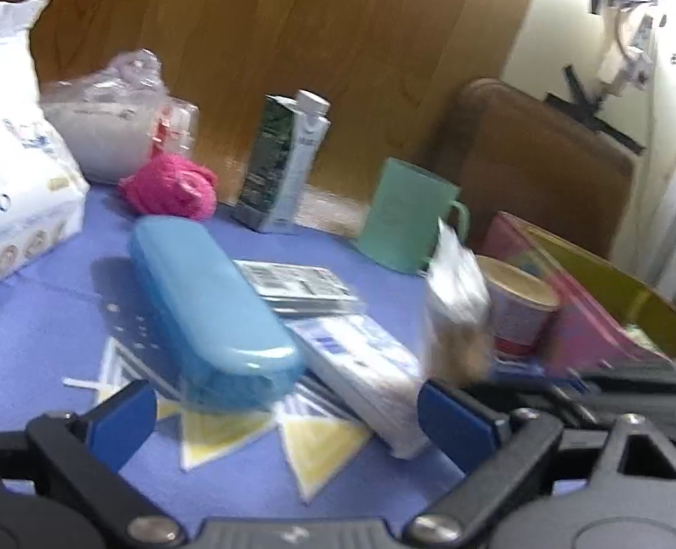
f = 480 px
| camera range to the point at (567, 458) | 85 millimeters |
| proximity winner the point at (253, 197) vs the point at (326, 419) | The point at (326, 419) |
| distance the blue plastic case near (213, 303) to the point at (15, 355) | 93 millimeters |
